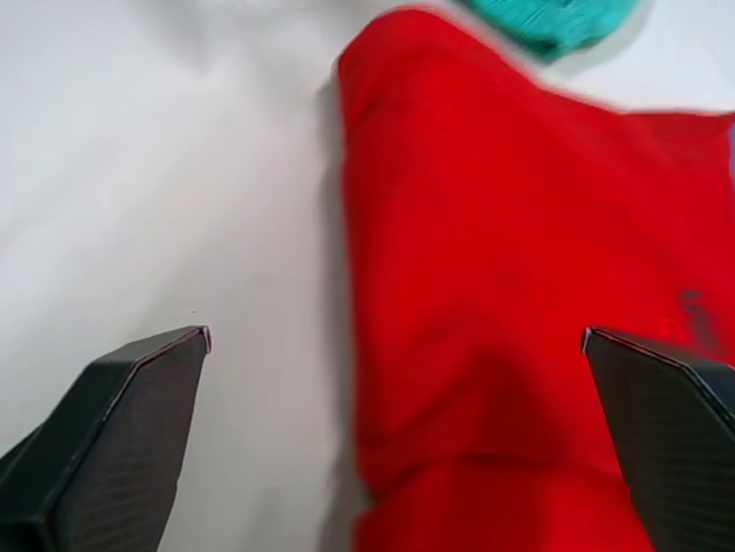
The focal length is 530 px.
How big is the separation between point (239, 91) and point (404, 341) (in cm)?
11.5

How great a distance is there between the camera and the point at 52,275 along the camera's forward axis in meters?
0.138

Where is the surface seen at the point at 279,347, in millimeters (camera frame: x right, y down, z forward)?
(-23, 18, 138)

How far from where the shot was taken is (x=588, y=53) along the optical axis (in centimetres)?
27.6

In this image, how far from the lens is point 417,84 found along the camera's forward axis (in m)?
0.174

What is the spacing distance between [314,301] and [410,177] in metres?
0.046

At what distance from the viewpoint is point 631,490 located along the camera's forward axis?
3.45 inches

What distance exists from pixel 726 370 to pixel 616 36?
282 mm

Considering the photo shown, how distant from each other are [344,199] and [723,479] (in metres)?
0.127

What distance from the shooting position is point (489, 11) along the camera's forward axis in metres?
0.264

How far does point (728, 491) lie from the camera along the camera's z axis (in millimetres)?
62

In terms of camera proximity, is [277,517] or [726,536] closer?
[726,536]

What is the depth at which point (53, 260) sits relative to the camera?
0.140 metres

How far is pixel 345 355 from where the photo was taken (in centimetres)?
13.9

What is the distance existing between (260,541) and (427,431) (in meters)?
0.042

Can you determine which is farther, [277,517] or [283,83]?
[283,83]

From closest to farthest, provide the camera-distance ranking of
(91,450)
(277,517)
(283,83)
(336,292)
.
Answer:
(91,450) → (277,517) → (336,292) → (283,83)

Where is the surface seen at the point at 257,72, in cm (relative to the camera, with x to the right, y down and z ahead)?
(-4.1, -7.5, 19.8)

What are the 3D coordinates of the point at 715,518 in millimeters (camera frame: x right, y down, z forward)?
(44, 30, 65)

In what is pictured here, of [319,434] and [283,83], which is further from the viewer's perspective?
[283,83]

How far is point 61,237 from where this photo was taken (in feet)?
0.472

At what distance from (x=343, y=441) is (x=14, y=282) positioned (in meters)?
0.092

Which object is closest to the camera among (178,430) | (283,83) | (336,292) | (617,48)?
(178,430)
